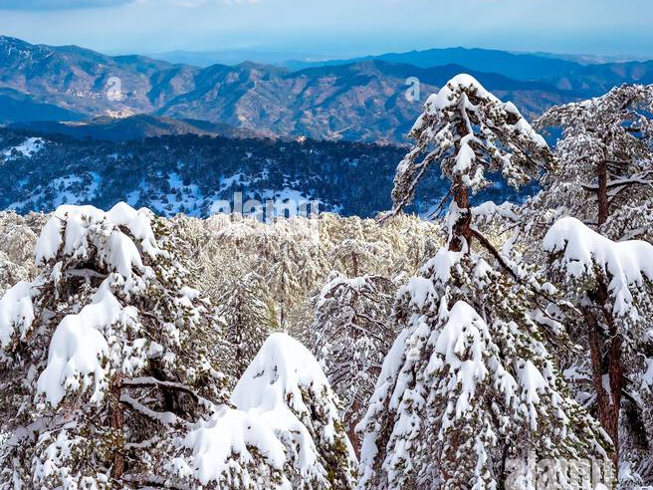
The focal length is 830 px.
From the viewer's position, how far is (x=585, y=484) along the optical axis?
12.4m

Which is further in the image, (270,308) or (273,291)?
(273,291)

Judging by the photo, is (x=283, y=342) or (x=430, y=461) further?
(x=430, y=461)

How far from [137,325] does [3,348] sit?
166 cm

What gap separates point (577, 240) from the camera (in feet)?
44.2

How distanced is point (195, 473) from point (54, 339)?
2.11 metres

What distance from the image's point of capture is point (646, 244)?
1397 cm

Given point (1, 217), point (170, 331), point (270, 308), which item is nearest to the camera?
point (170, 331)

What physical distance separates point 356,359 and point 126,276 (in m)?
15.1

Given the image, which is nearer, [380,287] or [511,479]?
[511,479]

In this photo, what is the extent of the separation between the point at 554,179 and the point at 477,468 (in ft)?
26.6

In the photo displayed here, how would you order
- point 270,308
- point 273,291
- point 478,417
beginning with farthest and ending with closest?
point 273,291
point 270,308
point 478,417

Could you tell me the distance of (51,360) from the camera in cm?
869

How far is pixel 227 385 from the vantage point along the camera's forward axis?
34.5 feet

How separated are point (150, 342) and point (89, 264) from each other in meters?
1.51

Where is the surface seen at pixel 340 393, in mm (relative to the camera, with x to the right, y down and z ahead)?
(397, 4371, 24233)

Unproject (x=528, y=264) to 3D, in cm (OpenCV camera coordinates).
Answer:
(312, 31, 1318)

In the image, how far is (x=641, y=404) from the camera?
1596 cm

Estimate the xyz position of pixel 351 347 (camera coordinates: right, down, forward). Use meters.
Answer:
(0.72, 3.01, 24.38)

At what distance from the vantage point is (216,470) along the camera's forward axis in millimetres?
8560

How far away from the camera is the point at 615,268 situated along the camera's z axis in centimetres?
1352

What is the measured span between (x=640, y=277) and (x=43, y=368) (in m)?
9.35

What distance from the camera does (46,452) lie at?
8.70 meters
